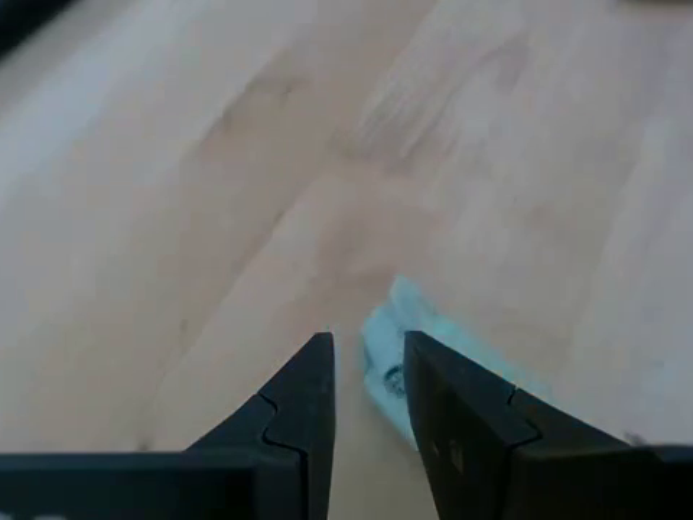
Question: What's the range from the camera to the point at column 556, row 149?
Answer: 16.4 centimeters.

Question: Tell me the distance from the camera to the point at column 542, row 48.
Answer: 19.0 centimeters.

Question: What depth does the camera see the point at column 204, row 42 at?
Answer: 20.2 centimeters.

